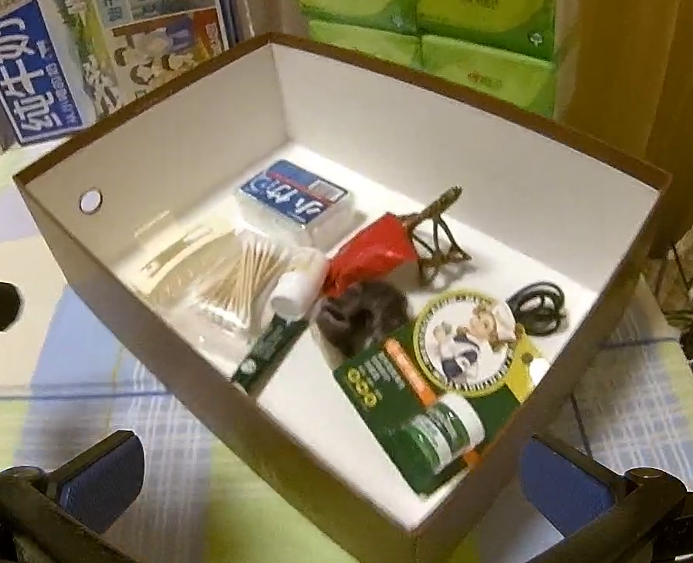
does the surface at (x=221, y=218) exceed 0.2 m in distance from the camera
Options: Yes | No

Yes

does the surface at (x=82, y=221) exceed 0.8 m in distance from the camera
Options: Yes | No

No

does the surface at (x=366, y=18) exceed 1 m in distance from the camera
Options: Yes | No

No

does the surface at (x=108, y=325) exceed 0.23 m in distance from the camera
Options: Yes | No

Yes

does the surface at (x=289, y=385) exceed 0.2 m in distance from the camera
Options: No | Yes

Yes

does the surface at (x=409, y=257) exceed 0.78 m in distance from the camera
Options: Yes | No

No

